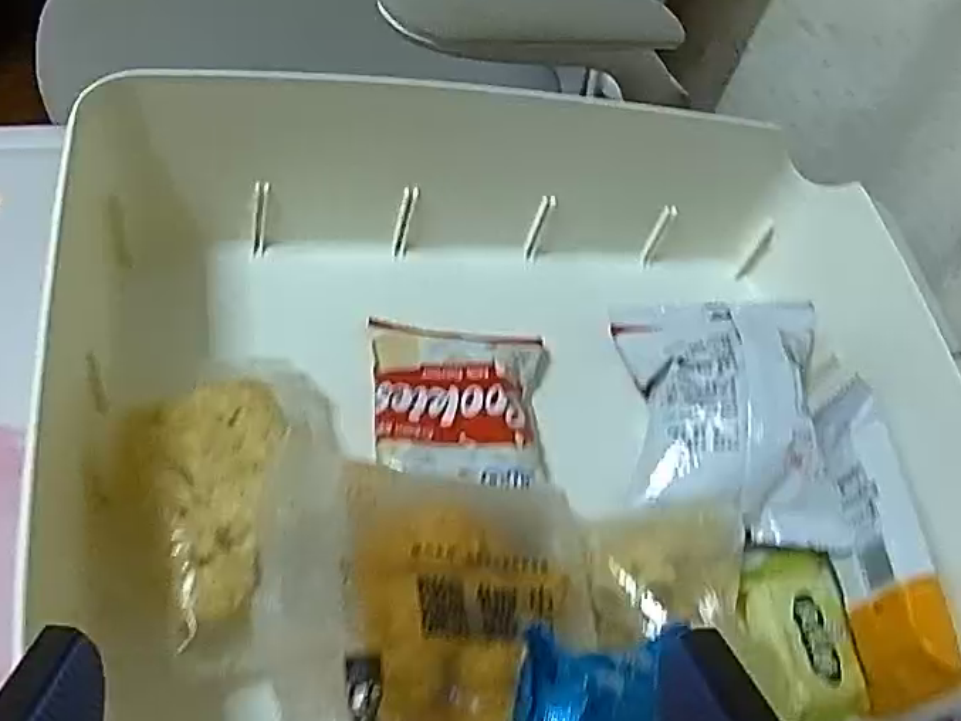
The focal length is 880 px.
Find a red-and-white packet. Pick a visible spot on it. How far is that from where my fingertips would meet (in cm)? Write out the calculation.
Where the fingertips would meet: at (369, 643), depth ≈ 13.1 cm
Red-and-white packet: at (449, 396), depth ≈ 31.5 cm
Forward = object depth - fingertip depth = 31.5 - 13.1 = 18.4 cm
Right of the fingertips ≈ 2.8 cm
Down from the fingertips ≈ -4.1 cm
Distance = sqrt(forward^2 + right^2 + down^2) = sqrt(18.4^2 + 2.8^2 + (-4.1)^2) = 19.1 cm
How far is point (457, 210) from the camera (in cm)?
35.0
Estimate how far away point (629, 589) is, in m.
0.27
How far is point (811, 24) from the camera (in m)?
0.49
